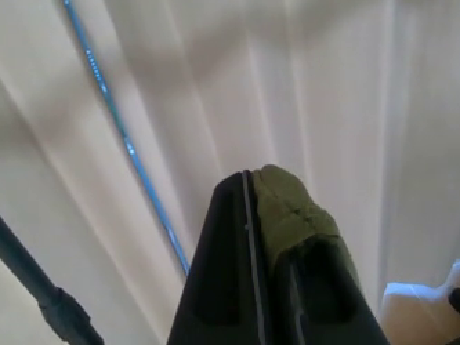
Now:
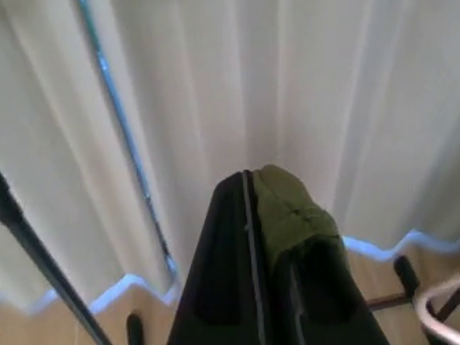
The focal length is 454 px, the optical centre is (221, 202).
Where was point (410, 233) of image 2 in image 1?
[456, 263]
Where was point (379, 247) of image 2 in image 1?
[429, 286]
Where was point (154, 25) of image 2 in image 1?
[181, 120]
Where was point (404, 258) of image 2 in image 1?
[458, 291]
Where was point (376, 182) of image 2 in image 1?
[414, 221]
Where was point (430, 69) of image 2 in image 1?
[447, 102]
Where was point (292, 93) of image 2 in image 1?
[320, 153]
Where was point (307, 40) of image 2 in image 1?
[328, 101]
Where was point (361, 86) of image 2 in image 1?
[388, 132]
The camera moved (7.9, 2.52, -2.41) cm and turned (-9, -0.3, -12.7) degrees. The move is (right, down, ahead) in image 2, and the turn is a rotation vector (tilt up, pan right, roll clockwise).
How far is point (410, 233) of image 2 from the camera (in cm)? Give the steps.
Same point in image 1: (456, 263)
Lens distortion: small
Corrected for the turn = (456, 263) rotated by (9, 0.3, 12.7) degrees = (444, 242)
Disparity in x = 444 − 410 = 34 px
Pixels from centre = 444 − 221 = 223 px
Depth = (focal length × move right − pixels from centre × move ahead) / disparity = (454 × 7.9 − 223 × (-2.41)) / 34 = (3586.6 − (-537.43)) / 34 = 4124.03 / 34 = 121.3 cm
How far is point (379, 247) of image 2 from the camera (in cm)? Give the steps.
Same point in image 1: (429, 286)
Lens distortion: small
Corrected for the turn = (429, 286) rotated by (9, 0.3, 12.7) degrees = (412, 257)
Disparity in x = 412 − 379 = 33 px
Pixels from centre = 412 − 221 = 191 px
Depth = (focal length × move right − pixels from centre × move ahead) / disparity = (454 × 7.9 − 191 × (-2.41)) / 33 = (3586.6 − (-460.31)) / 33 = 4046.91 / 33 = 122.6 cm
